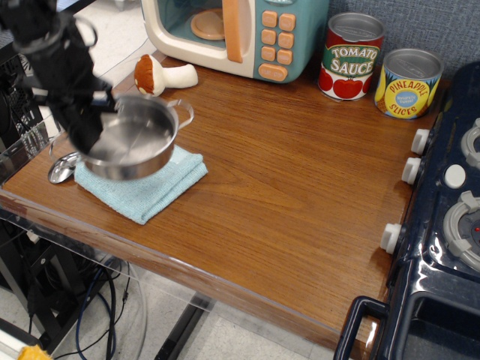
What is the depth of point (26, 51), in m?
0.36
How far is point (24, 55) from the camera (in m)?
0.38
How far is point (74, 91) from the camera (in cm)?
39.2
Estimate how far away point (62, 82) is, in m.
0.39
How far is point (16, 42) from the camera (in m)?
0.36
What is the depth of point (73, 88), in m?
0.39
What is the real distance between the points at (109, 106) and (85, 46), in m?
0.06
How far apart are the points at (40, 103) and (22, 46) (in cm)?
7.7
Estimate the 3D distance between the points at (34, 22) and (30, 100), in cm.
9.8
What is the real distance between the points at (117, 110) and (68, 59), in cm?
5.8
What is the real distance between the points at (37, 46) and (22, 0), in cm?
3.4
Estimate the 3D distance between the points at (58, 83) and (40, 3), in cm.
6.5
